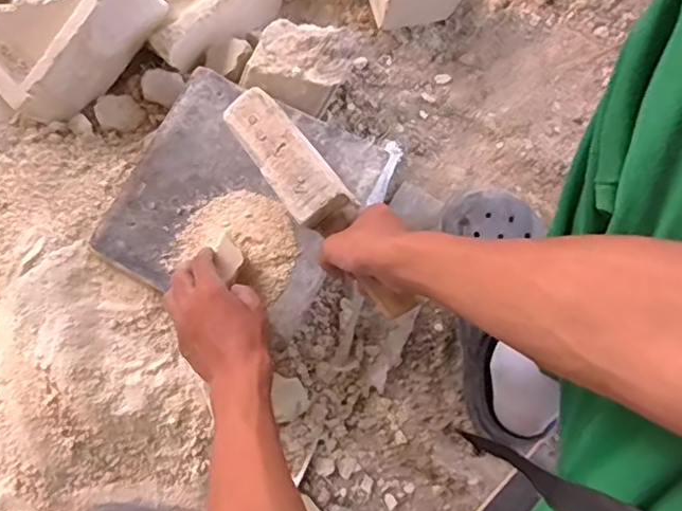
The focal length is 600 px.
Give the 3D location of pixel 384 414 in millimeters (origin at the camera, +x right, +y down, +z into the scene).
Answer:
(46, 174, 680)

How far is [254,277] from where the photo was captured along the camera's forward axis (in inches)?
24.23

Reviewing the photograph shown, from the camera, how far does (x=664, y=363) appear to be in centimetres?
28.7

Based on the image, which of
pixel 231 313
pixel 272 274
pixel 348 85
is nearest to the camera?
pixel 231 313

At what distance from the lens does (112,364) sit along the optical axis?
59.7cm

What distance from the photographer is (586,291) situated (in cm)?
32.2

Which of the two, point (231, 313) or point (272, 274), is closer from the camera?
point (231, 313)

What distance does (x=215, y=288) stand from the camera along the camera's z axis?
1.747ft

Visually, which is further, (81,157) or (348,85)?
(348,85)

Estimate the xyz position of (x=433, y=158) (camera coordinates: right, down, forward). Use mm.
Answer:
(111, -119, 747)

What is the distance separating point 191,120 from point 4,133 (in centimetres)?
24.3

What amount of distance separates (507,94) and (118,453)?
24.06 inches

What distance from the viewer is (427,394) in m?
0.680

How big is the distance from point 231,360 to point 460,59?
19.62 inches

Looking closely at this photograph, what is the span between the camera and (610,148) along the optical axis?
0.376 metres

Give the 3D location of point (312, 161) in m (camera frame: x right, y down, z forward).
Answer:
(-0.026, -0.085, 0.541)

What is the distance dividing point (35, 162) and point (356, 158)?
0.371 meters

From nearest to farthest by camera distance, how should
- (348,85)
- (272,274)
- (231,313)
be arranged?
(231,313) < (272,274) < (348,85)

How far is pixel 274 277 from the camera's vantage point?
0.620 meters

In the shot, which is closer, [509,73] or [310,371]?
[310,371]

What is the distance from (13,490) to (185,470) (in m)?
0.164

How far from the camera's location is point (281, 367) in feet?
2.103

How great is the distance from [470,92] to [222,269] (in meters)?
0.394
